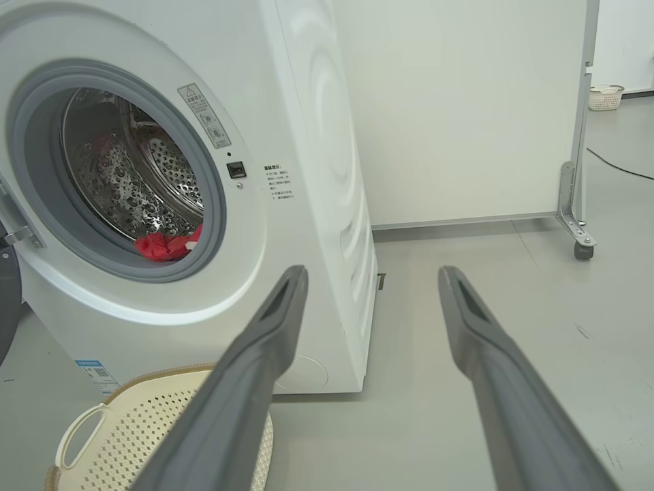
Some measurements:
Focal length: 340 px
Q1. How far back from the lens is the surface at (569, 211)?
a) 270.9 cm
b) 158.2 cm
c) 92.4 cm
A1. c)

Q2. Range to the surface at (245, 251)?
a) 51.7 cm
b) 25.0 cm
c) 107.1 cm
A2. a)

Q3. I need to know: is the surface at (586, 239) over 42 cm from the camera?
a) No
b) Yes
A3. b)

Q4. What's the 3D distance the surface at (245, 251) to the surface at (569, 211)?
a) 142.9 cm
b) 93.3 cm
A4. b)

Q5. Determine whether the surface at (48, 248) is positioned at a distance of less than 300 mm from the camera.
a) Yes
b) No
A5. b)

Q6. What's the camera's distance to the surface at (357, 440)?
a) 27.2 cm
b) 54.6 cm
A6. b)

